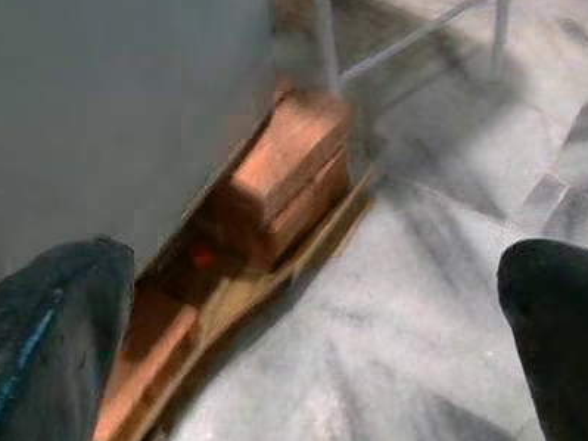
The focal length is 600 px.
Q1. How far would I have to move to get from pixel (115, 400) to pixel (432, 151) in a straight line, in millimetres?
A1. 653 millimeters

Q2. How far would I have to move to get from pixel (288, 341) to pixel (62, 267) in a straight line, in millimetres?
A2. 777 millimeters

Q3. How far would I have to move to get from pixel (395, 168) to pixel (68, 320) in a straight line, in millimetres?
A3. 971 millimeters

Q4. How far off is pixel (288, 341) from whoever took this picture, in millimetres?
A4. 838 millimeters

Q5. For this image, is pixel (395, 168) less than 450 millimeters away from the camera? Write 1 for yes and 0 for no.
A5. 0

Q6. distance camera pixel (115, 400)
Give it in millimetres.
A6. 716 millimeters

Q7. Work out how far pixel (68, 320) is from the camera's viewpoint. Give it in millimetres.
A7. 72 millimeters

